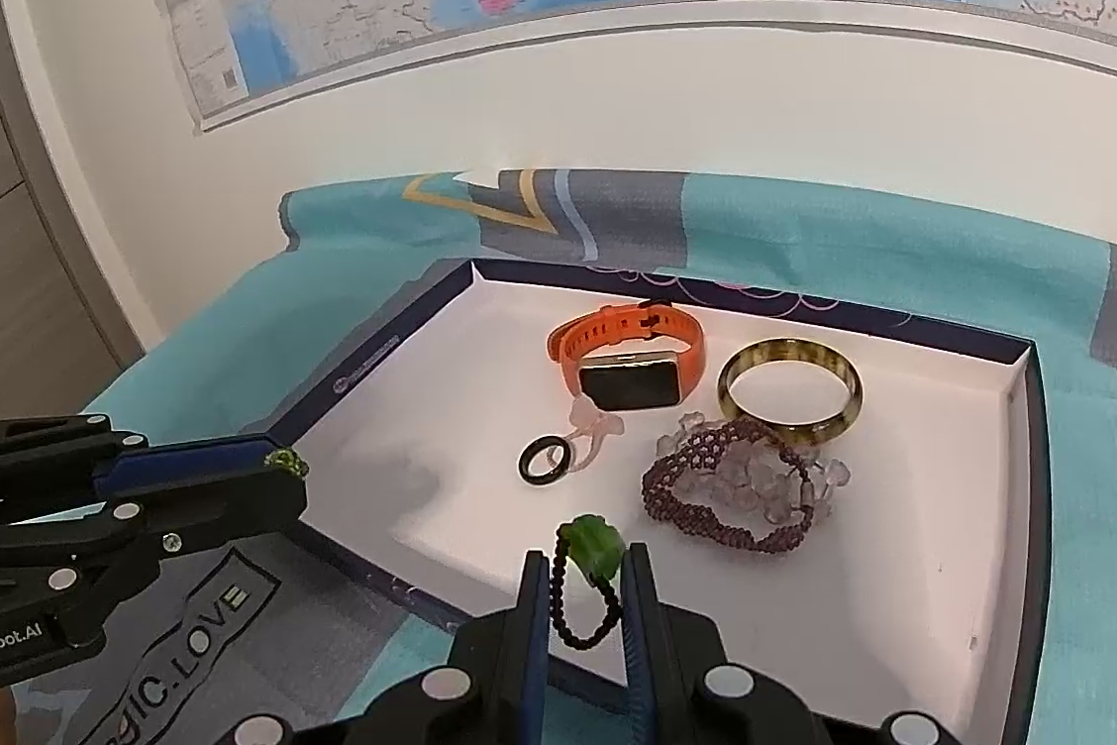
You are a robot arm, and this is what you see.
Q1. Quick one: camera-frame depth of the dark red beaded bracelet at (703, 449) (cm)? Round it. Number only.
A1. 22

